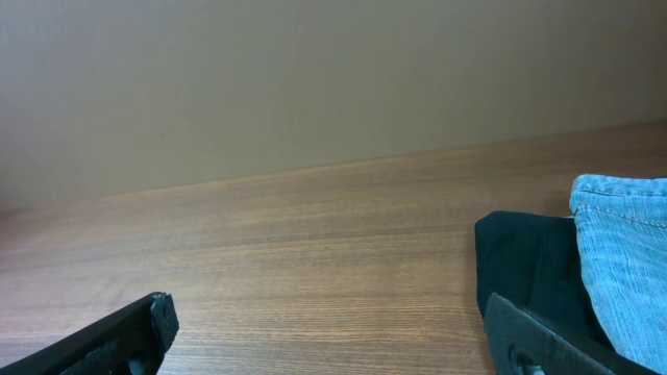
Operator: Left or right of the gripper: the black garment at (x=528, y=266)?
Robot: Right!
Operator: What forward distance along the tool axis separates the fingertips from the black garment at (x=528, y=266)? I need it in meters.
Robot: 0.163 m along the approach axis.
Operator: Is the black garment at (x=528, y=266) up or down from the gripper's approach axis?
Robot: It's down in the gripper's frame.
